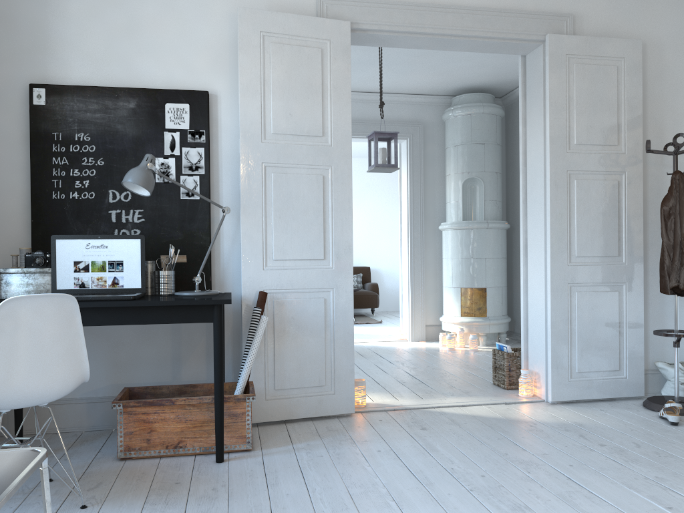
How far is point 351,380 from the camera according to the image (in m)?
3.52

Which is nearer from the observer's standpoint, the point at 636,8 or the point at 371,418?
the point at 371,418

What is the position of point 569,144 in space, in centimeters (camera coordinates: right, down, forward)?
(145, -78, 377)

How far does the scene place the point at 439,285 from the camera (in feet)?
22.6

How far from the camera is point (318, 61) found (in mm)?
3445

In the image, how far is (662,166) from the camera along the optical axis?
3.99 meters

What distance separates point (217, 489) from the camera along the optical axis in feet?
7.92

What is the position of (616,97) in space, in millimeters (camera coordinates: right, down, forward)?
(1776, -1099, 3826)

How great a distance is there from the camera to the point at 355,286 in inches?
404

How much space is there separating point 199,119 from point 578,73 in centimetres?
238

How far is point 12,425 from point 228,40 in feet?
8.12

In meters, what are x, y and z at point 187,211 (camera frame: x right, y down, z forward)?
(-0.88, -0.32, 3.36)

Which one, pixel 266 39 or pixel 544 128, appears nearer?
pixel 266 39

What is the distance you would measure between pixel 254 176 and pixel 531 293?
202 cm

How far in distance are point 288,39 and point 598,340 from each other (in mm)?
2681

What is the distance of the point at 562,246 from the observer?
3.76 m

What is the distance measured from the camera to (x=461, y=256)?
6.37 m

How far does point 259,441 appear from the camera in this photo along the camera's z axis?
10.1ft

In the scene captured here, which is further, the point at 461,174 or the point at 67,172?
the point at 461,174

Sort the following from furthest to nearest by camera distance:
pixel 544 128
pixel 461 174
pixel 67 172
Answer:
pixel 461 174, pixel 544 128, pixel 67 172

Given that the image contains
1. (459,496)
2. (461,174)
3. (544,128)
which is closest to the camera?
(459,496)

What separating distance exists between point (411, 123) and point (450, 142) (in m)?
0.53

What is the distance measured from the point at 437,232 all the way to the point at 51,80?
4558mm
